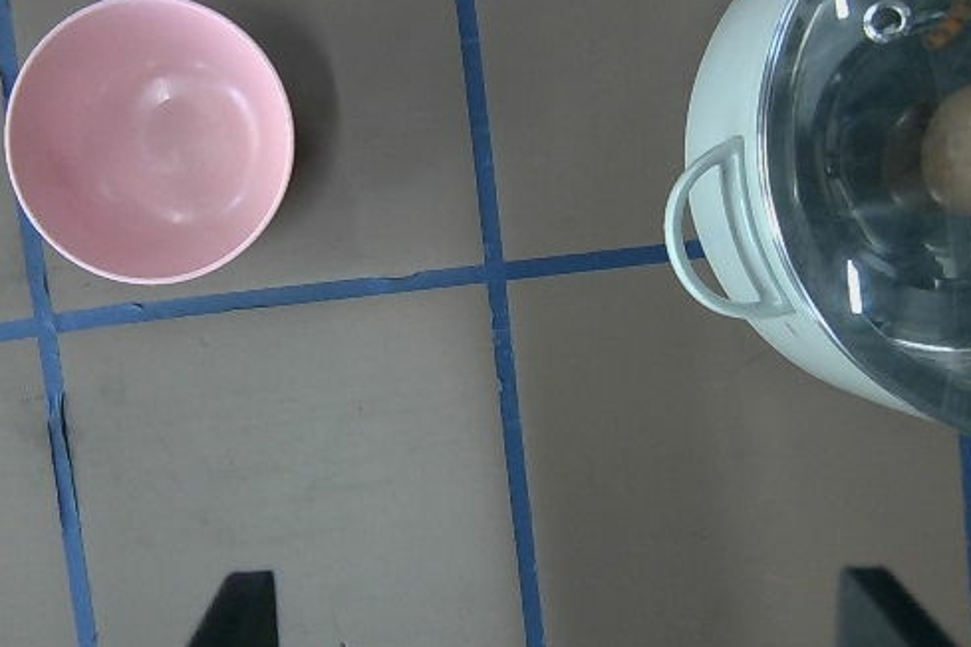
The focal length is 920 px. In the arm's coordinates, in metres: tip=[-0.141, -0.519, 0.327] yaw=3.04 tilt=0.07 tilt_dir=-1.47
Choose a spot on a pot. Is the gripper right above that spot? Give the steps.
Pot: at (892, 187)
Going straight down, the gripper lands at: (512, 345)
Gap right in the image ≈ 0.167 m
Gap up in the image ≈ 0.079 m
Image right, in the arm's axes = (cos(yaw), sin(yaw)) = (cos(3.04), sin(3.04)) = (-0.995, 0.101)
Image up, in the arm's axes = (-sin(yaw), cos(yaw)) = (-0.101, -0.995)
Move = gap right × image right + gap up × image up = 0.167 × (-0.995, 0.101) + 0.079 × (-0.101, -0.995) = (-0.174, -0.062) m
Target = tip + move = (-0.141, -0.519) + (-0.174, -0.062) = (-0.315, -0.581) m
Length of the move = √((-0.174)² + (-0.062)²) = 0.185 m
Lined up (within 0.02 m)? 0.185 ≥ 0.02, so no
